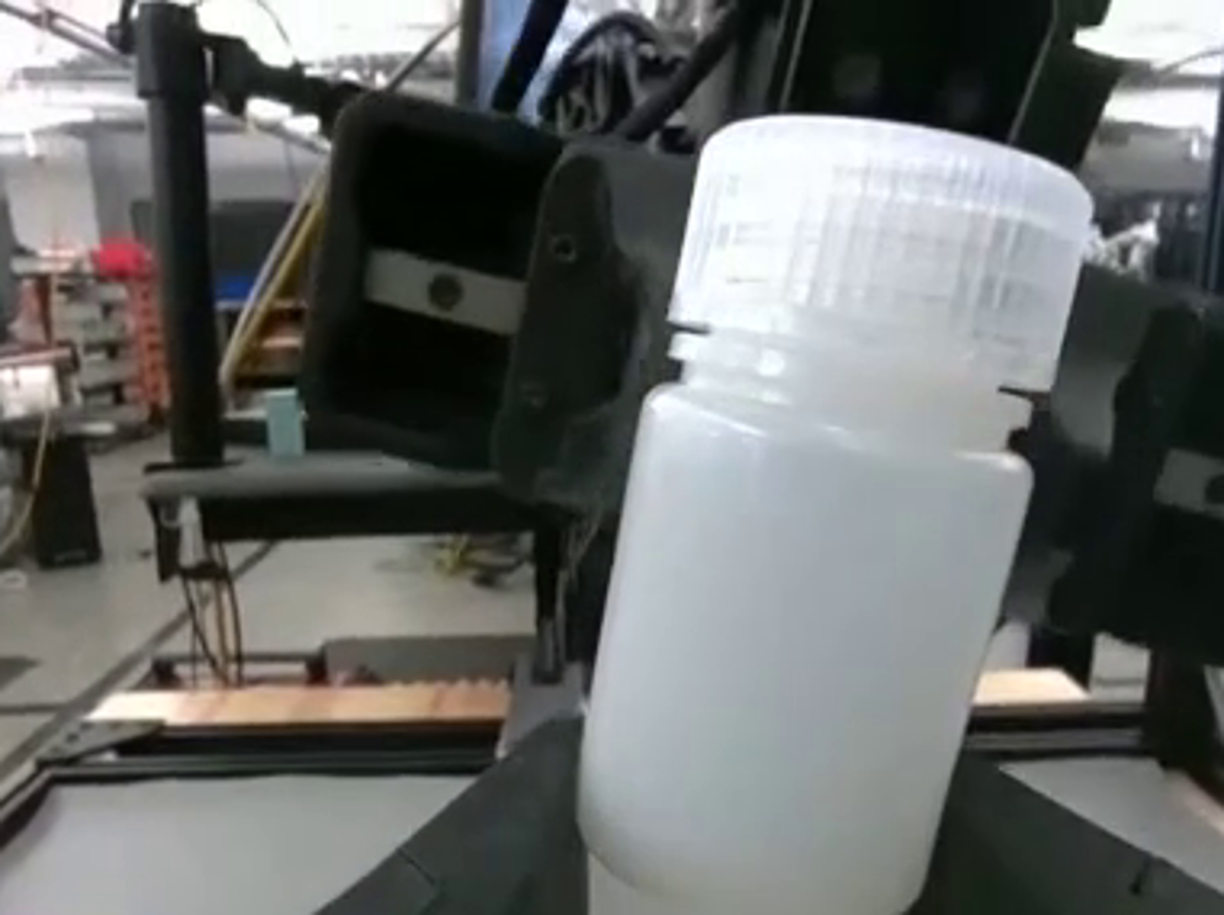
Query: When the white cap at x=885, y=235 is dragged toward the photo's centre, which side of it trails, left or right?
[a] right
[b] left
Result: a
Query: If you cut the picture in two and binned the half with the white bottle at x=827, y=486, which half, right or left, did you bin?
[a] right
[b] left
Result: a
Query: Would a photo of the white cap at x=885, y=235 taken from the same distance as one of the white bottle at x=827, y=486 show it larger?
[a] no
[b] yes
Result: a
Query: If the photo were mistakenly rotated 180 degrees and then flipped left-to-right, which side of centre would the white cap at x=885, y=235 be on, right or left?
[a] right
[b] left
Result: a
